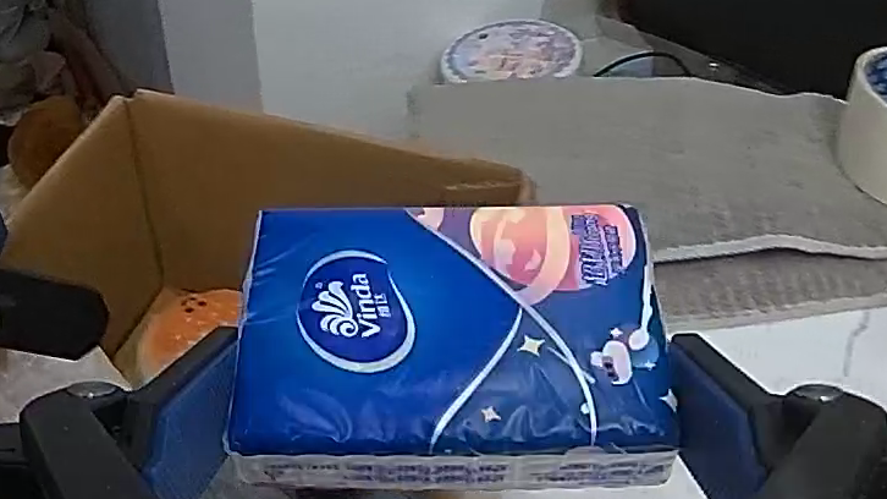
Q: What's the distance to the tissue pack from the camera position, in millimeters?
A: 127
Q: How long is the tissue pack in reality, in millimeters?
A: 63
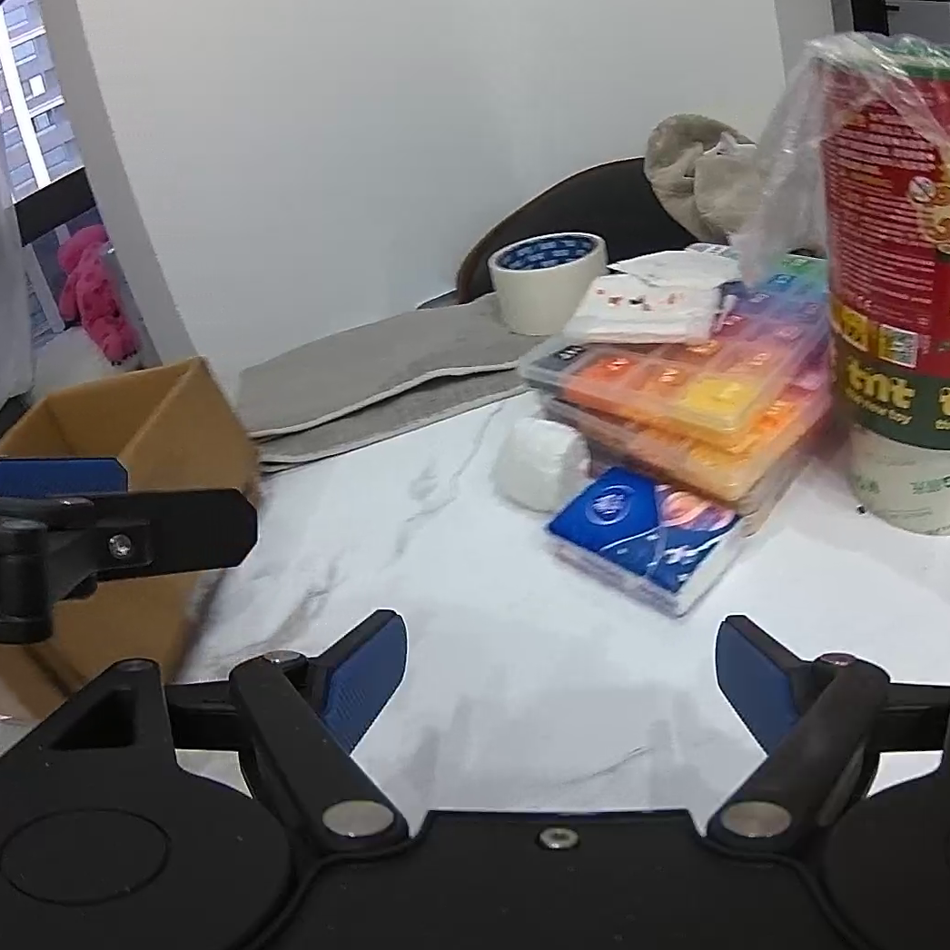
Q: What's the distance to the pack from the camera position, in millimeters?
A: 281
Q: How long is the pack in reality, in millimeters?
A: 74
